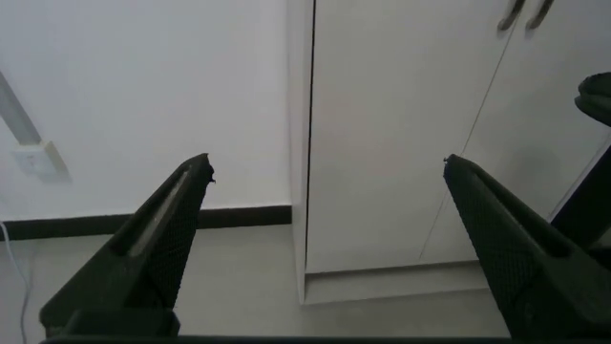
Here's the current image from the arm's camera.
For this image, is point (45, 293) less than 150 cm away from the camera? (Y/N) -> Y
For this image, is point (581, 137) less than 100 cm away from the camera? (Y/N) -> Y
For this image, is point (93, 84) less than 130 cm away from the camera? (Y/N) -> Y
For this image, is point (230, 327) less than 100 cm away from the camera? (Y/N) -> Y
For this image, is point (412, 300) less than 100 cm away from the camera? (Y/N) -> Y
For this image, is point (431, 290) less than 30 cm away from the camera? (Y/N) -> N
